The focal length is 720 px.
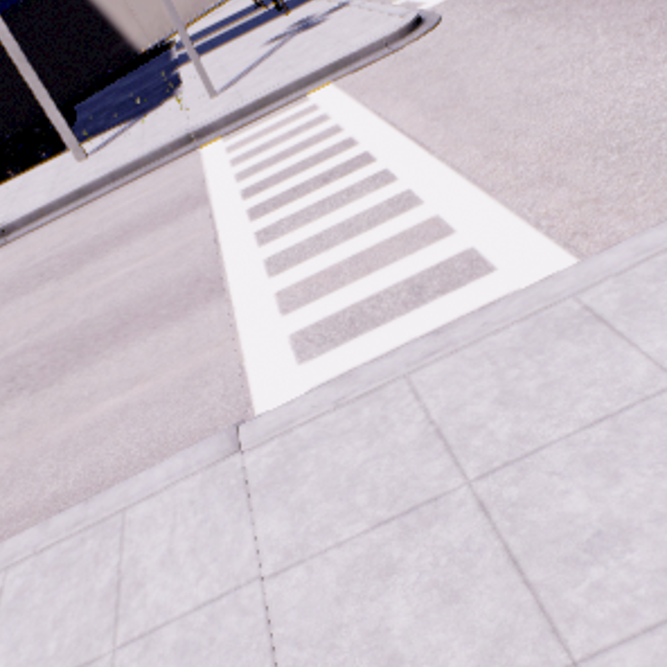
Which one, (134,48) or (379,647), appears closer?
(379,647)

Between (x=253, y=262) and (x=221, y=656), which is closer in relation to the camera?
(x=221, y=656)

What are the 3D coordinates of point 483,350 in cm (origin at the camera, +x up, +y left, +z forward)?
(-13, -101, 480)

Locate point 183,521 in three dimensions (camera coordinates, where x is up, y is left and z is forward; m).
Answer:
(-1.22, 0.95, 4.53)

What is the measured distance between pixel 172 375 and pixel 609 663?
5.21m

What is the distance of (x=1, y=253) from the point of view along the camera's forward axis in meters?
14.6

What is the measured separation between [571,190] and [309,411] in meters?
3.57

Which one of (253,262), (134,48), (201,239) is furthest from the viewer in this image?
(134,48)

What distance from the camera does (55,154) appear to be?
83.3 ft

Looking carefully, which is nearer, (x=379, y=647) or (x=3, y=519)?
(x=379, y=647)

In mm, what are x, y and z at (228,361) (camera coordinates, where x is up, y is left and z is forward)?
(-300, 959, 6795)

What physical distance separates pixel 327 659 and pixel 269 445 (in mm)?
1900

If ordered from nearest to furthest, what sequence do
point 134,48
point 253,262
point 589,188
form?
1. point 589,188
2. point 253,262
3. point 134,48

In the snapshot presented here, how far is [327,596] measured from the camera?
352 centimetres

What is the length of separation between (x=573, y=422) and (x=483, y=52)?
9.84m

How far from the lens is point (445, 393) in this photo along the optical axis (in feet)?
15.0

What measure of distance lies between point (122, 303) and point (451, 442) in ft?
20.6

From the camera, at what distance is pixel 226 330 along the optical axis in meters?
7.40

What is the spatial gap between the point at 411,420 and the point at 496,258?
243 centimetres

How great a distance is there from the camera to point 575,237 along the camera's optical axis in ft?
20.1

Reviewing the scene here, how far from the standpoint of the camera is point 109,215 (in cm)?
1357

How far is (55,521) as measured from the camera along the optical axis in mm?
5110

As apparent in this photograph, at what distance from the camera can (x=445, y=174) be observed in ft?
28.0
